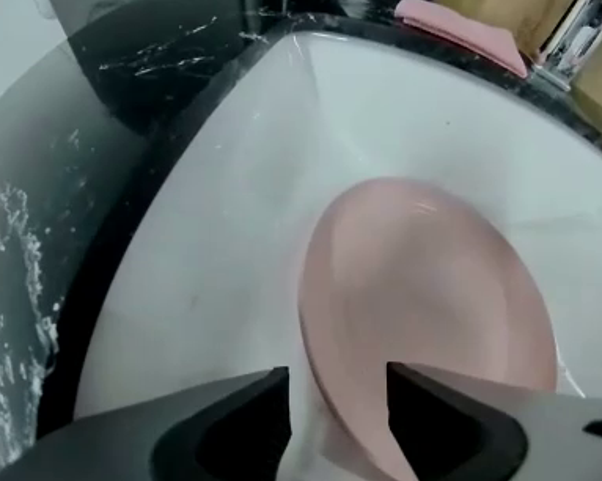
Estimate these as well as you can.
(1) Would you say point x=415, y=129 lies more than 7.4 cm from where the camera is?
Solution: yep
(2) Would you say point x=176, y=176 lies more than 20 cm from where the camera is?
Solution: nope
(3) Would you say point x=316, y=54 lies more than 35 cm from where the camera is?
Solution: nope
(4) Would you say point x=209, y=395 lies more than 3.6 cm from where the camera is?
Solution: yep
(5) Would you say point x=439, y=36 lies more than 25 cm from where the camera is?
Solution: nope
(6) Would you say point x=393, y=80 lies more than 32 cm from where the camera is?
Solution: nope
